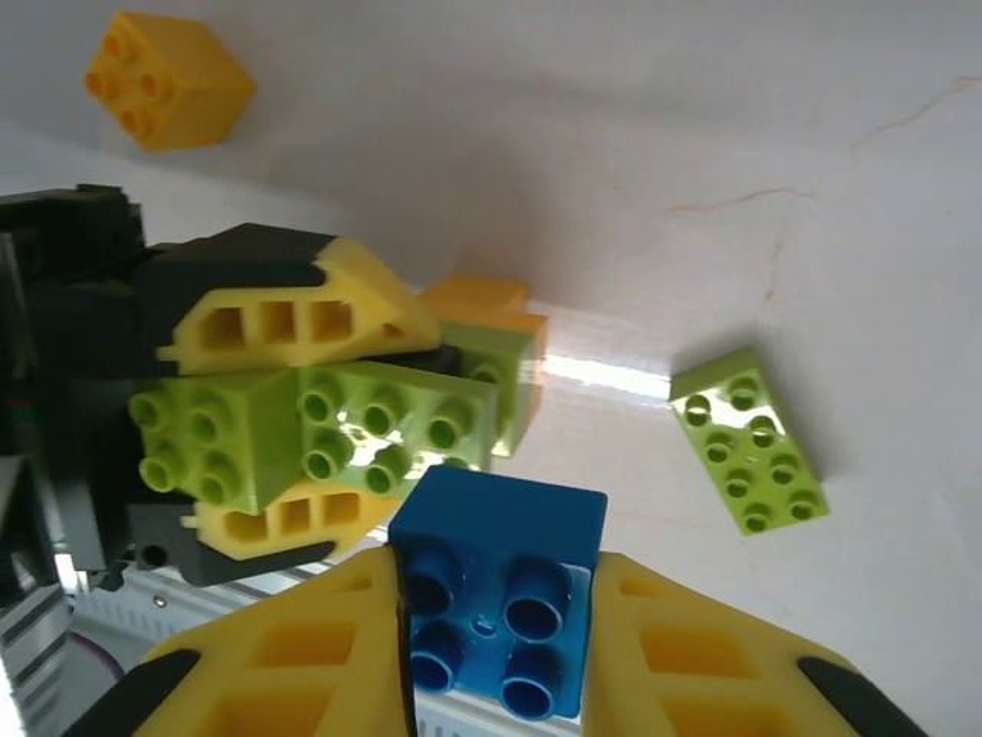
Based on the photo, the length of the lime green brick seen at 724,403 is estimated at 6.5cm.
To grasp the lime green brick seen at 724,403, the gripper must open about 3.0cm.
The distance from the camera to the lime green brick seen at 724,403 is 20.6cm.
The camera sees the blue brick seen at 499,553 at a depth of 8.5cm.
